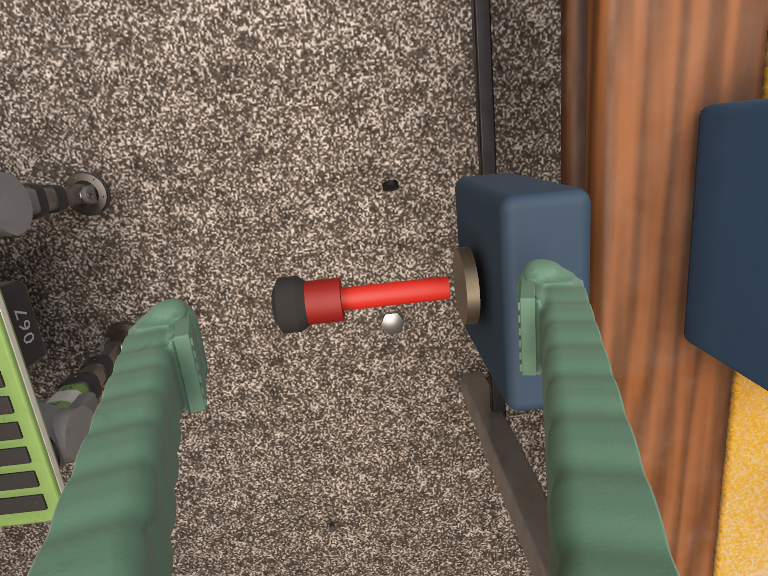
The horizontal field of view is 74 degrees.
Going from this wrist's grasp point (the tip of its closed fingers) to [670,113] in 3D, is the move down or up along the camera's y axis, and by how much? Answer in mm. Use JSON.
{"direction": "up", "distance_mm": 153}

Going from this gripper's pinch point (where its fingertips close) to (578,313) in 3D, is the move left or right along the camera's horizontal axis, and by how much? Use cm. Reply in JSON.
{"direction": "right", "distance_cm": 7.8}

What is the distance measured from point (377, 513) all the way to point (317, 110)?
1080 millimetres

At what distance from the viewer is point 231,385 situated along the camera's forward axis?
51.25 inches

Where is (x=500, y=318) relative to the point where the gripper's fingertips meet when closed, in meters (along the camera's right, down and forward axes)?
(0.079, 0.003, 0.062)

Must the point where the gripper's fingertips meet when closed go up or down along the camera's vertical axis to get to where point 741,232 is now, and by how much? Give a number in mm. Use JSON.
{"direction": "up", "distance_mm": 55}

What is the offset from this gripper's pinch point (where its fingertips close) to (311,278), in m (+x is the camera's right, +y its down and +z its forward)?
(-0.165, -0.038, 0.998)

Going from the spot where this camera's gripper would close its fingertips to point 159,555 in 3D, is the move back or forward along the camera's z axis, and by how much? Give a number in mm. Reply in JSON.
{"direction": "back", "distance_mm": 126}

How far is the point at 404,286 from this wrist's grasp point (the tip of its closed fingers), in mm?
107

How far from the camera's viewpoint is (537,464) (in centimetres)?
140.4

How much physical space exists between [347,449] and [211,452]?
0.362m

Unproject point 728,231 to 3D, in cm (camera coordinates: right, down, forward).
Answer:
(25.7, -4.2, 37.8)

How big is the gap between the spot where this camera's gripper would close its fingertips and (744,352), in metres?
0.313

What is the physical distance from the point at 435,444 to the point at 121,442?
1.324 metres

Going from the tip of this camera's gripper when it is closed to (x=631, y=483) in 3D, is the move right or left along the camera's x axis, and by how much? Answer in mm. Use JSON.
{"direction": "right", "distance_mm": 56}

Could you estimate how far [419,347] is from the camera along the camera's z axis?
129.2 centimetres

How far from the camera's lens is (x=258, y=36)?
3.538ft

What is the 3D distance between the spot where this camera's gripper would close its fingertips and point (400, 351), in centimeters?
107.2

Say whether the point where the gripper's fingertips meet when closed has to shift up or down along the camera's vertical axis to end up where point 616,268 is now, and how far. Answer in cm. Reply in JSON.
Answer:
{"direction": "up", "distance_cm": 3.2}

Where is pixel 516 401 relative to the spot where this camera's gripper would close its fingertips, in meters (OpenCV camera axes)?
(0.089, 0.052, 0.066)
